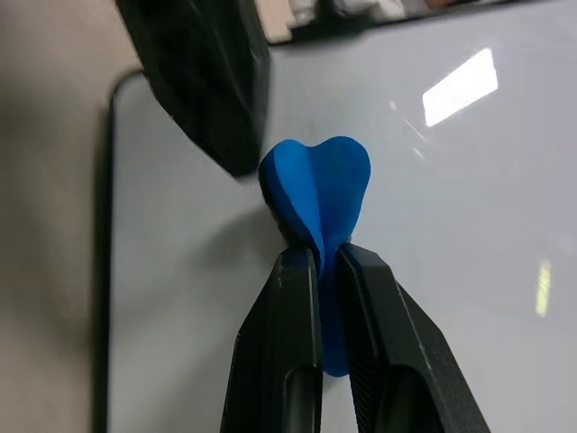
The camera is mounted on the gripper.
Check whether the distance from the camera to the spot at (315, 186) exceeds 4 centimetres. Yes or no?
yes
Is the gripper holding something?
Yes, there is something soft-looking pinched between its fingers.
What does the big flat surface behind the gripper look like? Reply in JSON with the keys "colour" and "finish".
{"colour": "white or light grey", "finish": "glossy"}
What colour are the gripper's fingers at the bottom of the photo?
The gripper's fingers are black.
